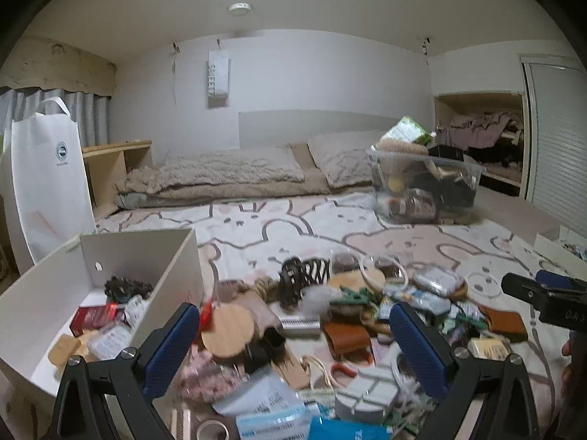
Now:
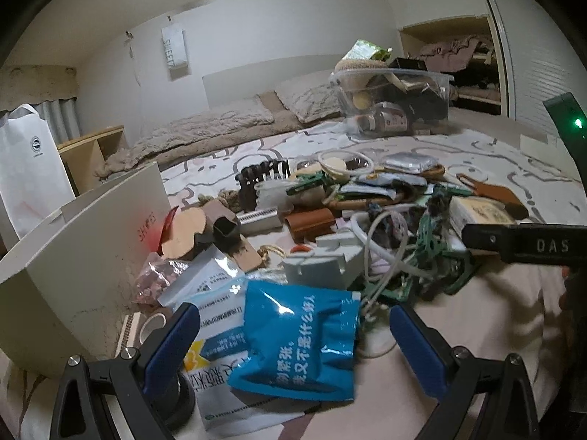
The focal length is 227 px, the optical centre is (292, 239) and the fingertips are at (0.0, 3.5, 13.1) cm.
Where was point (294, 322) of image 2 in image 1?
out of view
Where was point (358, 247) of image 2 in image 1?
[394, 387]
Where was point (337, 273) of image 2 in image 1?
[380, 416]
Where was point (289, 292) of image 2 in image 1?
[344, 428]
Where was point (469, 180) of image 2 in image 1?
[486, 309]
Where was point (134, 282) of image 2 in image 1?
[177, 373]
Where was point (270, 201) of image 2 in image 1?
[312, 309]
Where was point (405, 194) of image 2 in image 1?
[432, 320]
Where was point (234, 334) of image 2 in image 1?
out of view
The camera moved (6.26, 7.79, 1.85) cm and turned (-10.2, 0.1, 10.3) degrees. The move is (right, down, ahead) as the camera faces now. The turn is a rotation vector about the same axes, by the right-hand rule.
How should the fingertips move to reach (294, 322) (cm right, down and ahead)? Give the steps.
Same point in image 1: out of view, so can't triangulate
Depth by eye ≈ 11.0 cm
Right of the camera ≈ 0.1 cm
Down from the camera ≈ 4.2 cm
From the fingertips = (right, down, depth) − fingertips = (0.1, 4.2, 11.0) − (0.0, 3.5, 13.1) = (0.1, 0.7, -2.1) cm
Between the fingers? yes
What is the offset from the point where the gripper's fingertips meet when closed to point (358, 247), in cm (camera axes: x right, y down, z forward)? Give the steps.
Same point in image 1: (394, 387)
Lens distortion: too large to triangulate
Depth by eye ≈ 15.2 cm
Right of the camera = (x − centre x) × depth ÷ focal length = (358 − 292) × 15.2 ÷ 227 = 4.4 cm
Down from the camera = (y − centre y) × depth ÷ focal length = (247 − 239) × 15.2 ÷ 227 = 0.5 cm
From the fingertips = (right, down, depth) − fingertips = (4.4, 0.5, 15.2) − (0.0, 3.5, 13.1) = (4.4, -3.0, 2.1) cm
Between the fingers? no
